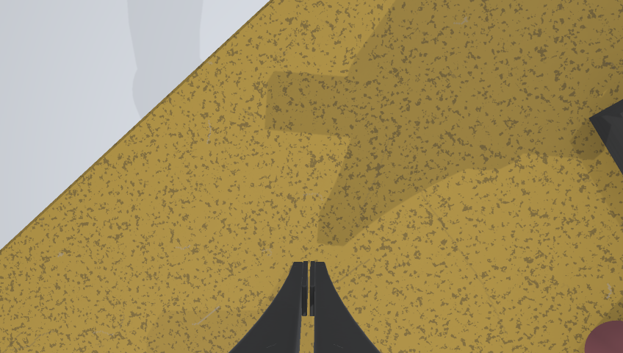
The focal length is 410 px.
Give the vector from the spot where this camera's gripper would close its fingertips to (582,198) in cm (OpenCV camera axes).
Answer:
(10.4, -2.8, 0.2)

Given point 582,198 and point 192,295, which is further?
point 192,295

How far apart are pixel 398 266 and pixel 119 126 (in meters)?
0.994

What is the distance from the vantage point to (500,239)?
16.1cm

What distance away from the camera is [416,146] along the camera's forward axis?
0.163 m

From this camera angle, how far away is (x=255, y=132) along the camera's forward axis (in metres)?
0.171

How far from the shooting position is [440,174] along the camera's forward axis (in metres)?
0.163

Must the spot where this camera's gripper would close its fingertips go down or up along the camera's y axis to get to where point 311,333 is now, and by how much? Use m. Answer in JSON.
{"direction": "down", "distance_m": 0.029}

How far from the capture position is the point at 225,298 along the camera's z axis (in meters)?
0.177

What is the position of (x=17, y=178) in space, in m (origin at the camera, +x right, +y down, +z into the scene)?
(-0.749, 0.005, 1.051)

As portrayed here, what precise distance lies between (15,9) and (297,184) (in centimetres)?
119.8

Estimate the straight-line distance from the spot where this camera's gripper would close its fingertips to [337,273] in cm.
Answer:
2.0

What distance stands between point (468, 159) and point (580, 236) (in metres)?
0.051

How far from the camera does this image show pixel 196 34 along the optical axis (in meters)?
0.971

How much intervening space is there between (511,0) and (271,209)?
0.123m

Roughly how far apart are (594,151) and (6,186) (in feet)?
4.148

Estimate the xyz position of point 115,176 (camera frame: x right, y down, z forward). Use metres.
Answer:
(-0.085, 0.000, 0.180)

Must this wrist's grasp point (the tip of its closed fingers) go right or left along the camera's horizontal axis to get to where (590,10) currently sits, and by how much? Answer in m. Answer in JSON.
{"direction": "right", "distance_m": 0.104}

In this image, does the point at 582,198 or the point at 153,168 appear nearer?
the point at 582,198

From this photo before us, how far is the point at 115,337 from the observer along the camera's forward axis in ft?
0.604

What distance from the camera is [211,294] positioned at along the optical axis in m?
0.177

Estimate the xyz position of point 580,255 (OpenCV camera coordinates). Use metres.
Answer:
(0.103, 0.030, 0.158)

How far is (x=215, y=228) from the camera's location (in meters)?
0.175

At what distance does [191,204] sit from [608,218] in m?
0.165
